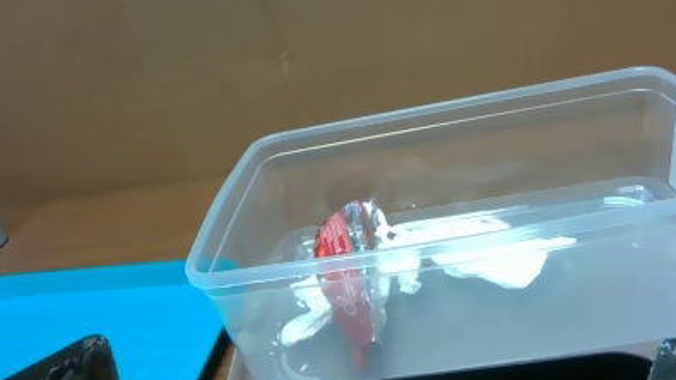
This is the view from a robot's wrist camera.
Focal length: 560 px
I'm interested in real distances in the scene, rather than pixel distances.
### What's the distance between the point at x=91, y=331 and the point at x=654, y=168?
457mm

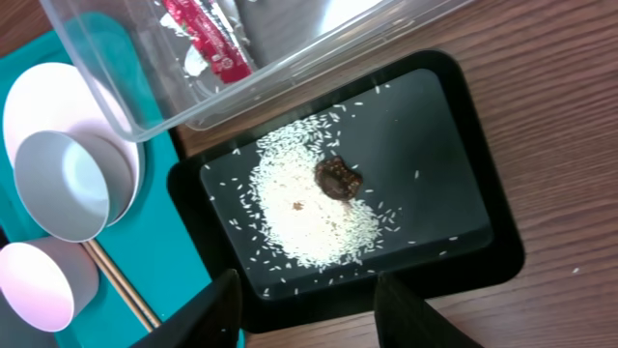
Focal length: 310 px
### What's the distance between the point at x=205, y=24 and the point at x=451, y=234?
273mm

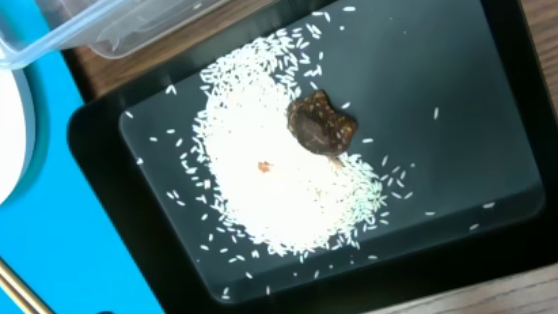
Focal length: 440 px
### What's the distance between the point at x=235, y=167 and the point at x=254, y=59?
74mm

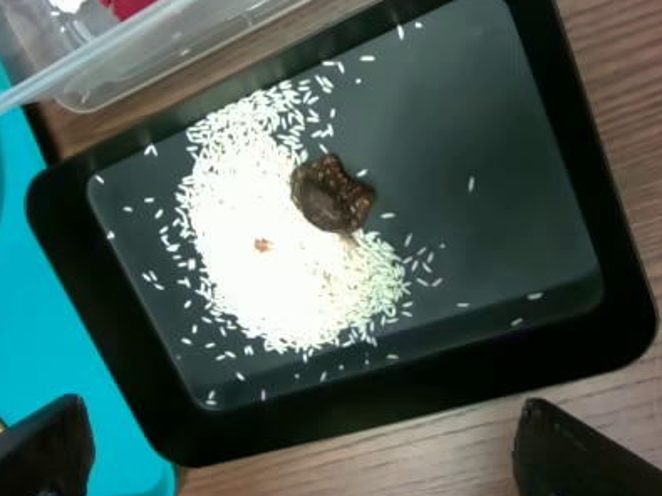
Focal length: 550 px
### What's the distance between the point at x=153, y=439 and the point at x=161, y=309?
75mm

